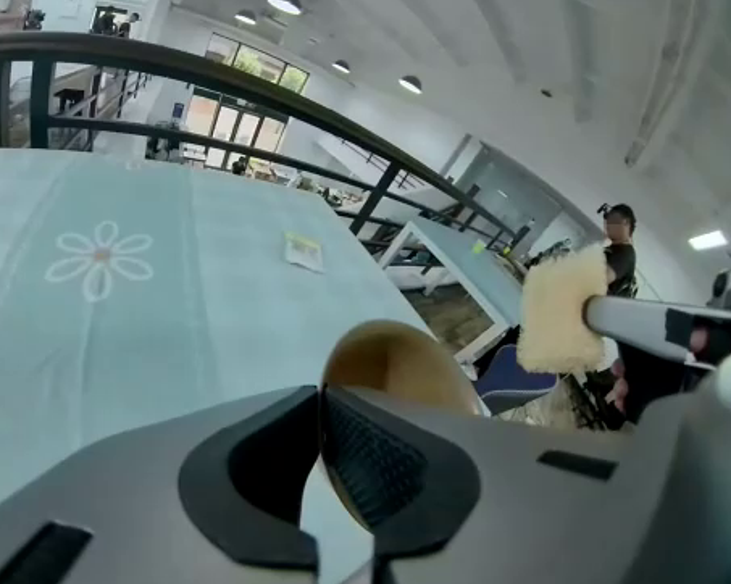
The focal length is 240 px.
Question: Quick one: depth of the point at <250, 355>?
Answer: 270 millimeters.

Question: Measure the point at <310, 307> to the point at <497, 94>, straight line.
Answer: My estimate is 5968 millimeters.

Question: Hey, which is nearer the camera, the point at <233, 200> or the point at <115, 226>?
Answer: The point at <115, 226> is the nearer one.

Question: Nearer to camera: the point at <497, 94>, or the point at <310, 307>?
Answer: That would be the point at <310, 307>.

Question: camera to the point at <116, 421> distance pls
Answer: 134 millimeters.

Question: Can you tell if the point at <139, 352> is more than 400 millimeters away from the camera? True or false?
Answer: False.

